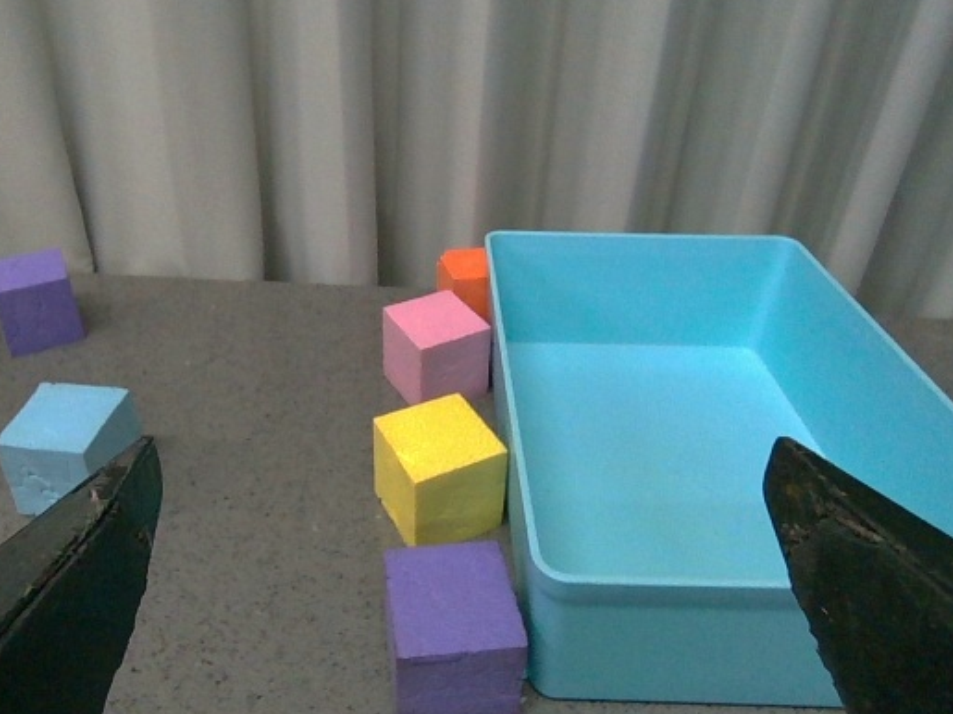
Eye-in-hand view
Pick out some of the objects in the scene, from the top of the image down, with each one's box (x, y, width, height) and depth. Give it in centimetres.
- orange cube: [437, 248, 55, 74]; 60.7 cm
- pink cube: [383, 290, 109, 115]; 51.7 cm
- yellow cube: [374, 394, 133, 152]; 40.7 cm

